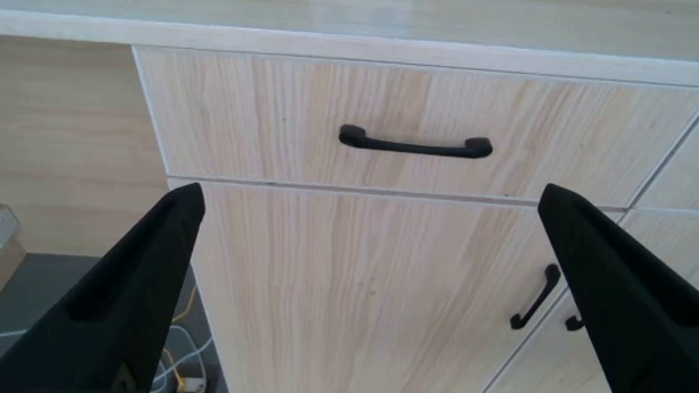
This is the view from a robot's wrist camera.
camera depth of the drawer handle at x=414, y=147: 37.6 centimeters
the spot at x=52, y=271 z-depth: 118.3 centimeters
greater camera distance (the spot at x=695, y=12, the spot at x=485, y=351): The spot at x=485, y=351
depth at the spot at x=399, y=356: 65.2 centimeters
